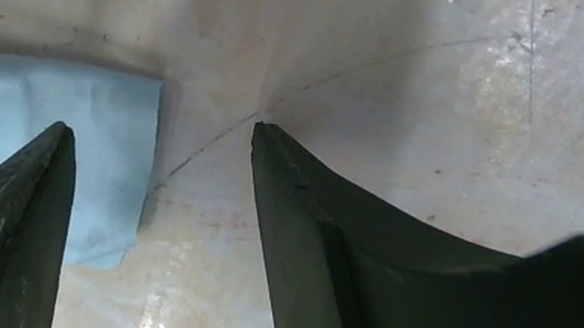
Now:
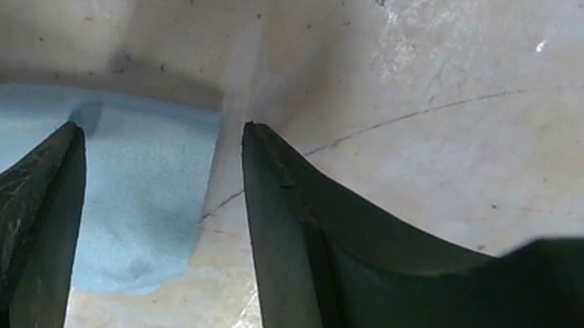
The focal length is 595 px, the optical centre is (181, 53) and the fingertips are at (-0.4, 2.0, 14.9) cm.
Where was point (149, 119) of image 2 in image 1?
[97, 87]
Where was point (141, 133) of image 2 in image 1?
[91, 102]
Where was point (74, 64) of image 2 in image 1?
[31, 37]
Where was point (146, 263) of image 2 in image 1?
[101, 232]
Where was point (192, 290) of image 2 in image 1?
[155, 267]
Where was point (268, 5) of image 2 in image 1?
out of view
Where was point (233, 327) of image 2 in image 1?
[198, 307]
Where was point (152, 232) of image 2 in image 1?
[104, 200]
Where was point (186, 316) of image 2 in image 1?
[152, 294]
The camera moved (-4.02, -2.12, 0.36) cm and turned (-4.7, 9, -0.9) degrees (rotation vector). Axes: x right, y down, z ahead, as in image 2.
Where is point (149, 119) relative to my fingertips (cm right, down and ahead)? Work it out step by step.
Same point in image 1: (97, 87)
Lens distortion: small
Without the rotation = (97, 87) rotated by (4.7, -9, 0.9) degrees = (-1, 36)
Disparity in x = -1 - 149 = -150 px
Pixels from centre = -1 - 181 = -182 px
Depth = (focal length * move right - pixels from centre * move ahead) / disparity = (595 * (-4.02) - (-182) * 0.36) / (-150) = (-2391.9 - (-65.52)) / (-150) = -2326.38 / (-150) = 15.5 cm
Right of the camera = (x - centre x) * depth / focal length = (149 - 181) * 15.5 / 595 = -0.8 cm
Down from the camera = (y - centre y) * depth / focal length = (119 - 53) * 15.5 / 595 = 1.7 cm
Offset = (right, down, depth) - fingertips = (-0.8, 1.7, 15.5) - (-0.4, 2.0, 14.9) = (-0.4, -0.3, 0.6) cm
Is that point where the fingertips would close? maybe
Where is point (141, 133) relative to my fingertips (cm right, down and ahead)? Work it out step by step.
Same point in image 1: (91, 102)
Lens distortion: small
Without the rotation = (91, 102) rotated by (4.7, -9, 0.9) degrees = (-8, 52)
Disparity in x = -8 - 141 = -149 px
Pixels from centre = -8 - 181 = -189 px
Depth = (focal length * move right - pixels from centre * move ahead) / disparity = (595 * (-4.02) - (-189) * 0.36) / (-149) = (-2391.9 - (-68.04)) / (-149) = -2323.86 / (-149) = 15.6 cm
Right of the camera = (x - centre x) * depth / focal length = (141 - 181) * 15.6 / 595 = -1.0 cm
Down from the camera = (y - centre y) * depth / focal length = (133 - 53) * 15.6 / 595 = 2.1 cm
Offset = (right, down, depth) - fingertips = (-1.0, 2.1, 15.6) - (-0.4, 2.0, 14.9) = (-0.6, 0.1, 0.7) cm
Is that point where the fingertips would close? yes
